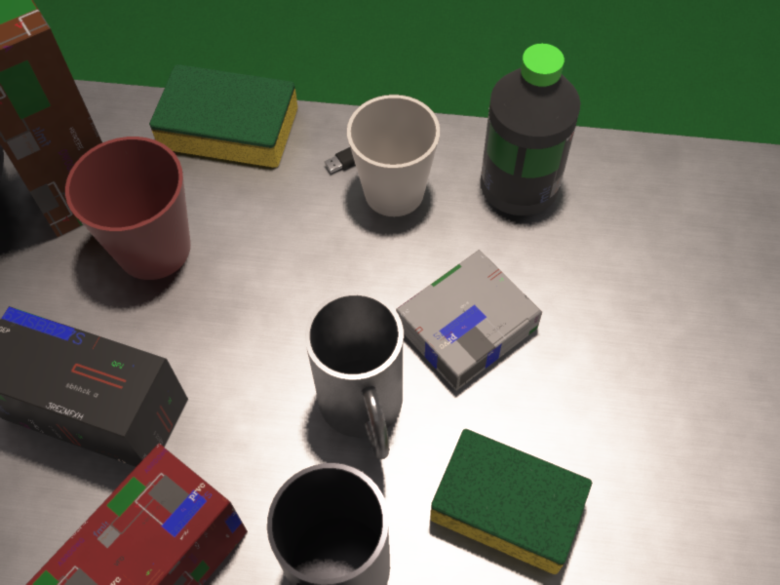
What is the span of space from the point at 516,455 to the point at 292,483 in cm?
17.0

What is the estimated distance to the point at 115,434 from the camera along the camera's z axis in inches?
23.71

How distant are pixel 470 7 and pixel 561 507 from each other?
176.7 centimetres

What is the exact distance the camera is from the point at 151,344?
717 millimetres

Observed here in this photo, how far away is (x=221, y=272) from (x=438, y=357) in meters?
0.201

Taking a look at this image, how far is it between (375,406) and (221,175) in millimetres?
310

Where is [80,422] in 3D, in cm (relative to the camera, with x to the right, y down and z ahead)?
(-20.9, 8.8, 60.8)

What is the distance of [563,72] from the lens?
6.762ft

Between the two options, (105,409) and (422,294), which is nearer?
(105,409)

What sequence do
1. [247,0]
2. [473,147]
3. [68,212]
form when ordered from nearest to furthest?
[68,212]
[473,147]
[247,0]

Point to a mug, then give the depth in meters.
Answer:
[352,349], 0.686 meters

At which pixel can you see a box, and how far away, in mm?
(468,319), 692 mm

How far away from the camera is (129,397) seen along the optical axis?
2.016ft

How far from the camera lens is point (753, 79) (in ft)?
6.705

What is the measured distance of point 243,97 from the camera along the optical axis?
79.8cm

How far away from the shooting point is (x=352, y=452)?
2.201 ft

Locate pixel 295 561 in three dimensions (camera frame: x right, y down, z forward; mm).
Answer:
(-66, 188, 628)

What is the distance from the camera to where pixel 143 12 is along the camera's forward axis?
7.132 feet

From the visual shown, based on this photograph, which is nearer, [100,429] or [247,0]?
[100,429]
